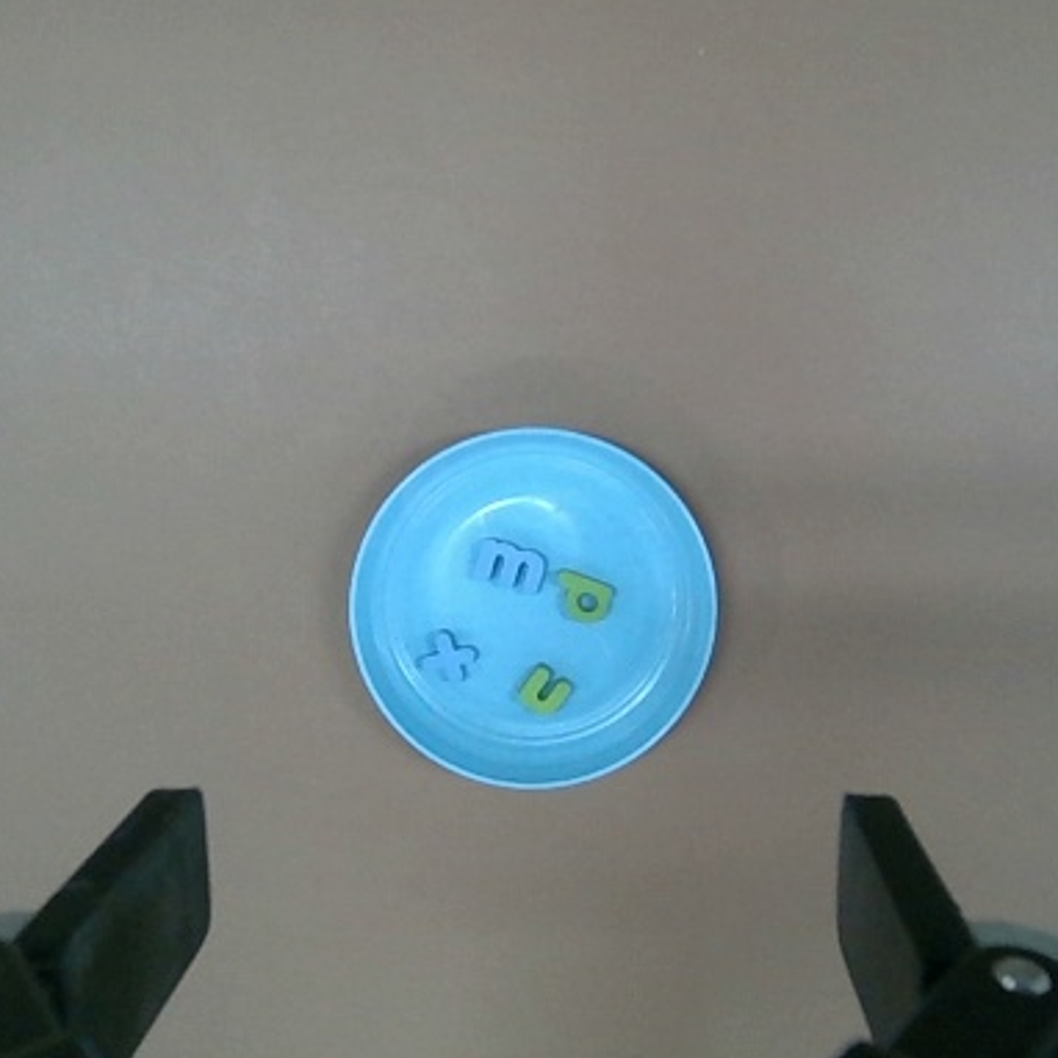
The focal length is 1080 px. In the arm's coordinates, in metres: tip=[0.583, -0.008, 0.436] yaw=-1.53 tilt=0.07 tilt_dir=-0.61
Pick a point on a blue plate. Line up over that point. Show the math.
Blue plate: pixel (535, 583)
Where the gripper would land: (540, 536)
Error right in the image ≈ -0.003 m
Error up in the image ≈ -0.026 m
Image right, in the arm's axes = (cos(yaw), sin(yaw)) = (cos(-1.53), sin(-1.53)) = (0.041, -0.999)
Image up, in the arm's axes = (-sin(yaw), cos(yaw)) = (0.999, 0.041)
Move = error right · image right + error up · image up = -0.003 · (0.041, -0.999) + (-0.026) · (0.999, 0.041) = (-0.026, 0.002) m
Target = tip + move = (0.583, -0.008) + (-0.026, 0.002) = (0.557, -0.006) m
Distance to move = √((-0.026)² + 0.002²) = 0.026 m
Lined up before the move (within 0.02 m)? 0.026 ≥ 0.02, so no
